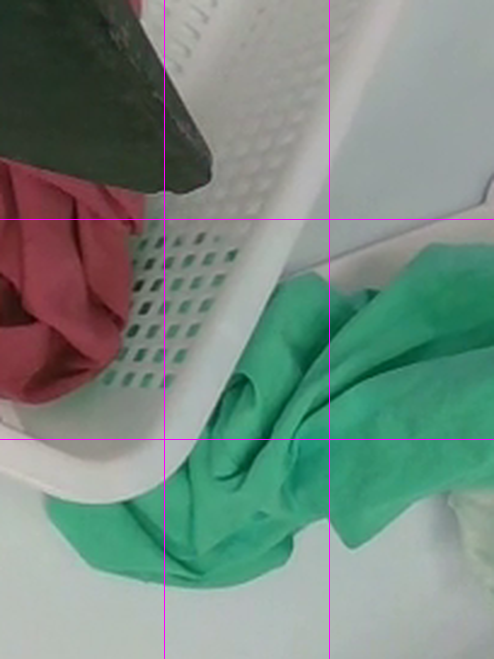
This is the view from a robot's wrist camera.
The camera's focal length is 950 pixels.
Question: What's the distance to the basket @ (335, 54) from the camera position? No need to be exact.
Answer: 377mm

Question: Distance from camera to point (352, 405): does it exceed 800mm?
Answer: No

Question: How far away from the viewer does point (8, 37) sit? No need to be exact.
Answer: 104mm

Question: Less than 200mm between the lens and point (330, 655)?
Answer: No

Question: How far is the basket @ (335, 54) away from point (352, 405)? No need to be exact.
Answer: 134mm

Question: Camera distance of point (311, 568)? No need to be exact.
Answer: 457mm

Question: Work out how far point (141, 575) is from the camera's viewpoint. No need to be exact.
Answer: 415mm

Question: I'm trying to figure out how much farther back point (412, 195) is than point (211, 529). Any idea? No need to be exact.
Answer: 103mm

